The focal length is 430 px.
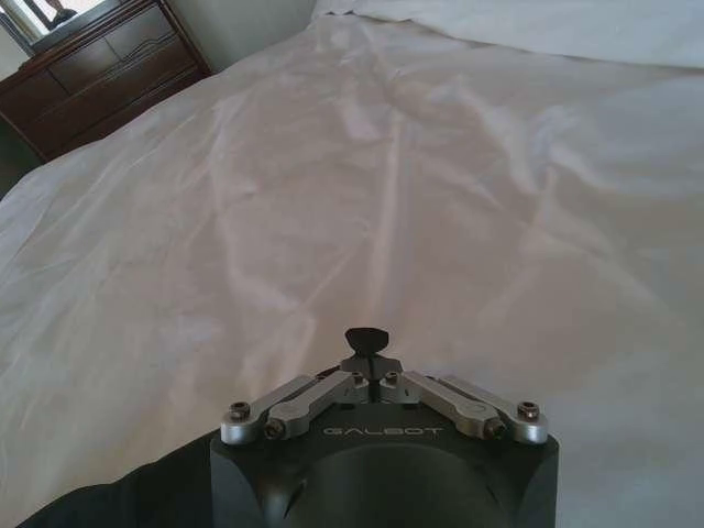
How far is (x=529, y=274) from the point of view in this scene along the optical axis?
10.75 inches

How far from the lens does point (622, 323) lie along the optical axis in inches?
8.53

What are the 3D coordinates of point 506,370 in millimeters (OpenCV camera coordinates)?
(84, 55, 228)

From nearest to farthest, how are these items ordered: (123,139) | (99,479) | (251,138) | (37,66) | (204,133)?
(99,479)
(251,138)
(204,133)
(123,139)
(37,66)

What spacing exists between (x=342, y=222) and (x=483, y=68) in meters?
0.286

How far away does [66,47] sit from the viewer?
2279mm

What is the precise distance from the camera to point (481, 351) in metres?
0.245

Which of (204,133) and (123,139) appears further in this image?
(123,139)

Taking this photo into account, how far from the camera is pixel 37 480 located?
0.333 metres

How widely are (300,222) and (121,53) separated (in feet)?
8.309

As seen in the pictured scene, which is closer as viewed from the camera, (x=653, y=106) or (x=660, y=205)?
(x=660, y=205)

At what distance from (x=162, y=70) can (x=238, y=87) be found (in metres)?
1.829

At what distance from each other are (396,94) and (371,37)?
300 mm

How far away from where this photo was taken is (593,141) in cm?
33.9

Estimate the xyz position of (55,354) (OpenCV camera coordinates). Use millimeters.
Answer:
(-306, 93, 448)

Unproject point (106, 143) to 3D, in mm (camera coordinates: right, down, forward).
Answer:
(-628, -320, 1113)

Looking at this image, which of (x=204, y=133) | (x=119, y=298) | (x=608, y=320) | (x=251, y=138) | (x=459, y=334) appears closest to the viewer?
(x=608, y=320)

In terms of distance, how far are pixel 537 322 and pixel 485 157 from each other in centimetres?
20.2

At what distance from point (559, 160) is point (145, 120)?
1067 mm

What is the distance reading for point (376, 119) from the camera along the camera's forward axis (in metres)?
0.534

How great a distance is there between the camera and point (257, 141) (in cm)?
63.3

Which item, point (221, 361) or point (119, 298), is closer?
point (221, 361)

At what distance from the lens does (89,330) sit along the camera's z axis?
456 millimetres
